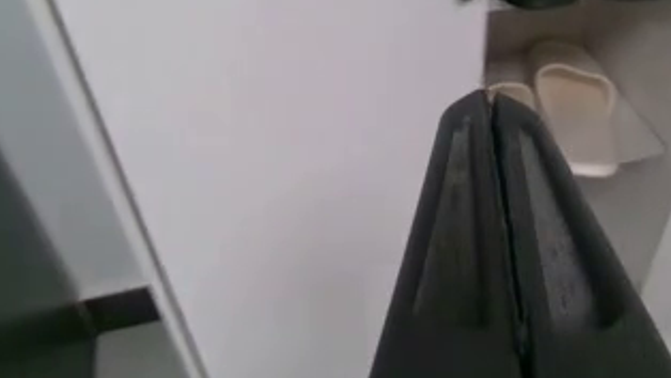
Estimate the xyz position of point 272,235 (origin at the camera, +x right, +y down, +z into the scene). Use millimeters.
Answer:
(-44, 33, 537)

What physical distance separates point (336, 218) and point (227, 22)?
190 mm

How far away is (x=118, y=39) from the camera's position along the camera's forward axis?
1.292 ft

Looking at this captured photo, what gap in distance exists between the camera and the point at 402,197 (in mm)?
533

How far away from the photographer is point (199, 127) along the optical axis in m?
0.449

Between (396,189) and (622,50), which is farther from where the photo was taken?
(622,50)

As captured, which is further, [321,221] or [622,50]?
[622,50]

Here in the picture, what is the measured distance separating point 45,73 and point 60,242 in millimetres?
257

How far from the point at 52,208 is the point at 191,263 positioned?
0.394 m

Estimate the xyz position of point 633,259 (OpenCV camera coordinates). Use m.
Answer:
(0.331, 0.079, 0.761)

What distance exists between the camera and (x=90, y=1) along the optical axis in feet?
1.227

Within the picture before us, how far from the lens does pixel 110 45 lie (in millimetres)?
395

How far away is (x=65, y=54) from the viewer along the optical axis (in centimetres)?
39.3

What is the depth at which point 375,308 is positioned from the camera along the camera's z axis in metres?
0.636

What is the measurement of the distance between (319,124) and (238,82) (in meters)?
0.063

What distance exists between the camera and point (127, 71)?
0.409 m

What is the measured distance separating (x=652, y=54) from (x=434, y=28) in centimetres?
35.1

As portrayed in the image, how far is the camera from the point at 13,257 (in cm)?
78.1

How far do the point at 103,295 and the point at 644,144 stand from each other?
0.703 meters

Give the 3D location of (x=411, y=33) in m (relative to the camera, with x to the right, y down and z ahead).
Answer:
(0.046, -0.095, 0.425)
